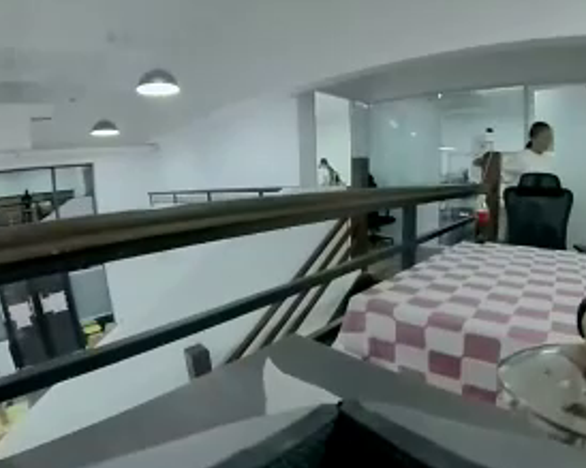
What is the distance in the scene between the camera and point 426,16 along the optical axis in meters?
2.424

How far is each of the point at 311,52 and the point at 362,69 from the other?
0.701 m

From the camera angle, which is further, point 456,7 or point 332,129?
point 332,129

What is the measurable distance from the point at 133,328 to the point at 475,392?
6.086ft

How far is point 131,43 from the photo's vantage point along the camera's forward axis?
4040 millimetres

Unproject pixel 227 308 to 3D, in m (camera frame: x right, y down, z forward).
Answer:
(-0.146, 0.165, 0.703)

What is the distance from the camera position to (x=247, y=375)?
519 millimetres

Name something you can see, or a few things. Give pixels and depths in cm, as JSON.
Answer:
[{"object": "lid", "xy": [576, 396], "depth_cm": 10.8}]

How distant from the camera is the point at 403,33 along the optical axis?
2.608 m

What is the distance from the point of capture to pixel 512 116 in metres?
3.663

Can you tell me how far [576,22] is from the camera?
1.627 m

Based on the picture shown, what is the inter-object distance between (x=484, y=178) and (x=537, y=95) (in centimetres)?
245.1

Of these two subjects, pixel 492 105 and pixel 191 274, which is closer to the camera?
pixel 191 274

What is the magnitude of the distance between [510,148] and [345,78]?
2.483 meters

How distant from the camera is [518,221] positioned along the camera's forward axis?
81.85 inches

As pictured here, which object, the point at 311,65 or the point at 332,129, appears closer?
the point at 311,65

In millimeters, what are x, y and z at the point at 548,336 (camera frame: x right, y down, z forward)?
(537, 220, 543)

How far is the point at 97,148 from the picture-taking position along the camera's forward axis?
19.413 feet
